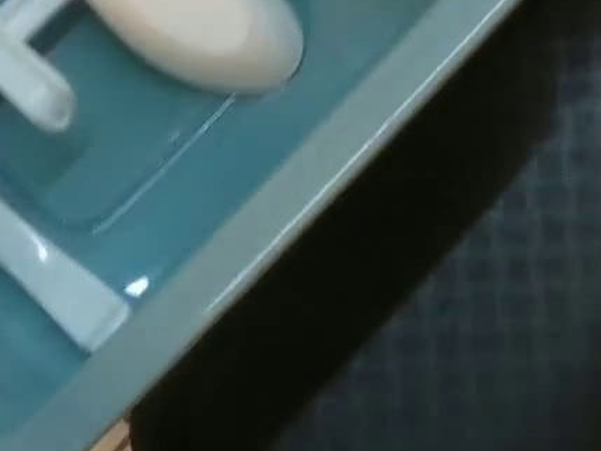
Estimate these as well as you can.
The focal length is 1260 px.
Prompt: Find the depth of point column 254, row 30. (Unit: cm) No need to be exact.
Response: about 37 centimeters

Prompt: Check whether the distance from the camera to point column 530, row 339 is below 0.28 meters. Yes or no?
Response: no

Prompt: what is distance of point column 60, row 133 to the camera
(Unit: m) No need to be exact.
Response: about 0.39 meters

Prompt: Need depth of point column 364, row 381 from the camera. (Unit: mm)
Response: about 360 millimeters

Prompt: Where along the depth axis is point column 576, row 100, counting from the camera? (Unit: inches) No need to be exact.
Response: about 15 inches

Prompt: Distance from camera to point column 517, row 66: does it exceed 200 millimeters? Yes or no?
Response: yes

